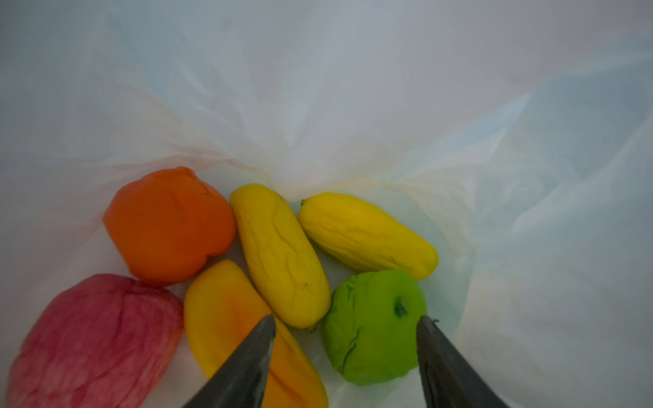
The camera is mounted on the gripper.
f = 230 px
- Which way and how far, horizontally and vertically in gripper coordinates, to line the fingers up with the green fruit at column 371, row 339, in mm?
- Right by 17 mm, then down by 44 mm.
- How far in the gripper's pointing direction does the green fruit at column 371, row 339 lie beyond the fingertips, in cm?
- 2.4 cm.
